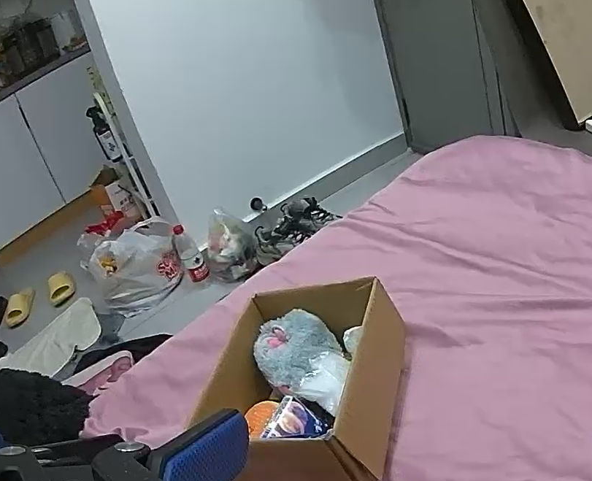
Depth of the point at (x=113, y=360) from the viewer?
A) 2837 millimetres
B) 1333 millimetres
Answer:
B
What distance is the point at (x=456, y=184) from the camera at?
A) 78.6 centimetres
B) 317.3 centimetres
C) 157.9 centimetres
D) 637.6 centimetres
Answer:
A
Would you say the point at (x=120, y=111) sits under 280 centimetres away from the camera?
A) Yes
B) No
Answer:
A
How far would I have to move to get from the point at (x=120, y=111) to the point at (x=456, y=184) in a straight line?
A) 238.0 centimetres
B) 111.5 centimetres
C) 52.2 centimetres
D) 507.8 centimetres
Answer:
B
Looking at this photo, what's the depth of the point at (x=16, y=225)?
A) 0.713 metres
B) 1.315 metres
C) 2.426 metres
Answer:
C
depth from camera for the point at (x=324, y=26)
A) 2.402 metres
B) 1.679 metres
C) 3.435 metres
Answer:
B
